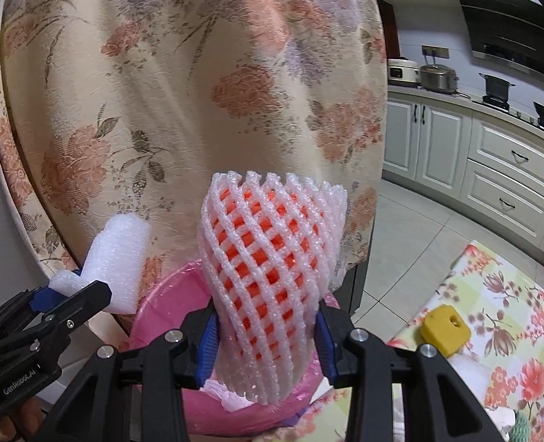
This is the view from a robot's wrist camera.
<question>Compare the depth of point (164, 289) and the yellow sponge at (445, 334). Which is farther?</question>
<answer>Point (164, 289).</answer>
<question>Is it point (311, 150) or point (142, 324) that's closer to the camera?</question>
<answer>Point (142, 324).</answer>
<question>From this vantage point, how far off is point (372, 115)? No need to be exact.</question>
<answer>43 centimetres.</answer>
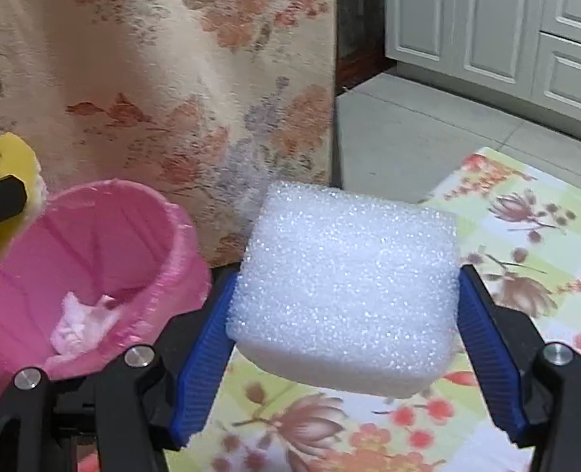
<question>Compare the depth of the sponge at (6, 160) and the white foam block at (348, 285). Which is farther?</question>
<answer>The sponge.</answer>
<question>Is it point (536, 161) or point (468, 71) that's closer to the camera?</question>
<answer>Point (536, 161).</answer>
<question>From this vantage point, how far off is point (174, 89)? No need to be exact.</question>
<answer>41 centimetres.</answer>
